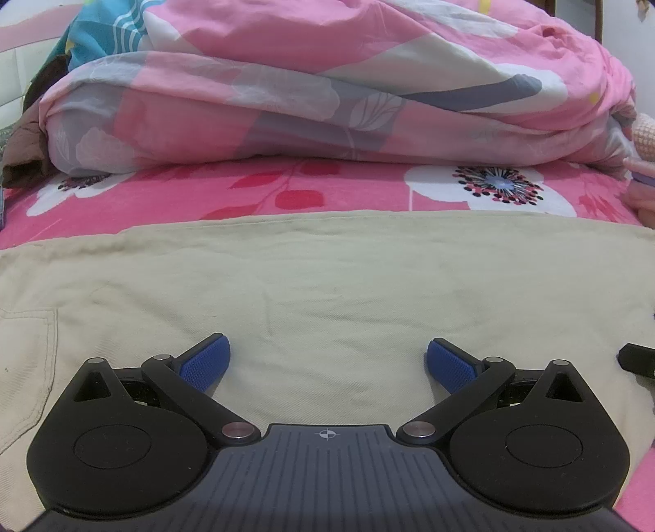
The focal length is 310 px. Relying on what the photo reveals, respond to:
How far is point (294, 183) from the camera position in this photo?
315 mm

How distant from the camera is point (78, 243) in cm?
18.4

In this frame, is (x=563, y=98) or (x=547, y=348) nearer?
(x=547, y=348)

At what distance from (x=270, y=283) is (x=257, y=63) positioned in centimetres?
24.5

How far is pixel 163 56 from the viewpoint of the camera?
0.258 metres

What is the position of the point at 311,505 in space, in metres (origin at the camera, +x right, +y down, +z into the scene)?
(-0.003, 0.041, 0.041)

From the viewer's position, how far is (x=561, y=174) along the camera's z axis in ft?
1.359

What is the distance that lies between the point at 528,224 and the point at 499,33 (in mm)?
343

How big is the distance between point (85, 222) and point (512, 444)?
0.382 metres

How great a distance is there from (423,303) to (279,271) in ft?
0.282

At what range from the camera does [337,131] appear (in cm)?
31.5

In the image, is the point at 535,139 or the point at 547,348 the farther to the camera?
the point at 535,139

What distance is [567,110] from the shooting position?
32.3 centimetres

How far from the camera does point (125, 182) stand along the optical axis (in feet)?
1.117

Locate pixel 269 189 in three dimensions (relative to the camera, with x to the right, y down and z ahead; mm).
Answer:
(-61, -81, 304)

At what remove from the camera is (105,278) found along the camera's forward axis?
0.164m

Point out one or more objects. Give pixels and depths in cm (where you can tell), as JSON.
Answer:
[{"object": "beige trousers", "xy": [328, 287], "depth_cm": 17.6}, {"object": "bed", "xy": [254, 192], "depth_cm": 29.8}, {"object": "big pink quilt", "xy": [328, 94], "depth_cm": 28.0}, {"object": "sewn pocket", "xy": [29, 352]}]

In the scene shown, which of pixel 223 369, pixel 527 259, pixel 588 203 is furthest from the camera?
pixel 588 203
